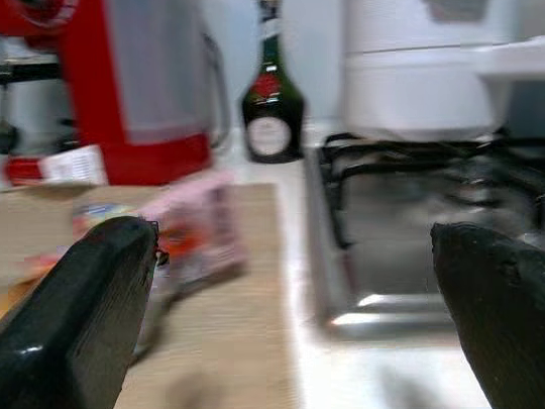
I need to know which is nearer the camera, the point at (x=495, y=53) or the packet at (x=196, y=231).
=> The packet at (x=196, y=231)
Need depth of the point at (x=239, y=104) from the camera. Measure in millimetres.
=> 566 millimeters
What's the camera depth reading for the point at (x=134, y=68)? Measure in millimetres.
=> 442 millimeters
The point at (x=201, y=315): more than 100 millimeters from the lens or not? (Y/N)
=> Y
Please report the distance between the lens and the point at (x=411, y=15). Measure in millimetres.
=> 389 millimeters
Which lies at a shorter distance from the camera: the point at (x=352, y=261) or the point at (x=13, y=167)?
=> The point at (x=352, y=261)
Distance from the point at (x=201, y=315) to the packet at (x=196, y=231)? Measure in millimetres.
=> 44 millimeters
